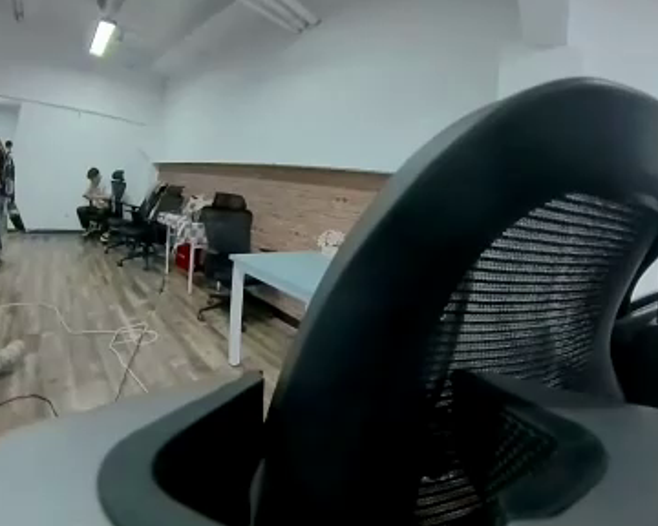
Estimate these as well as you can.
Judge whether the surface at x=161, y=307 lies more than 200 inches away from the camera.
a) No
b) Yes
a
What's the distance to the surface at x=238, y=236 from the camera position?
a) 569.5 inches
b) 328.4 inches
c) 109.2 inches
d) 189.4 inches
c
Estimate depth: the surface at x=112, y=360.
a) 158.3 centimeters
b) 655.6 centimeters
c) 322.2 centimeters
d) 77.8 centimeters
a
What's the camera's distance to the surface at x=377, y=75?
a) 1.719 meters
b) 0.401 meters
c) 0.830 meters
a
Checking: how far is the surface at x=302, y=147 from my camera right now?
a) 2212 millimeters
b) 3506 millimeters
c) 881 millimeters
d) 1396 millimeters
a
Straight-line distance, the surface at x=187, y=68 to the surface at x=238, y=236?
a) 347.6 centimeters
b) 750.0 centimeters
a
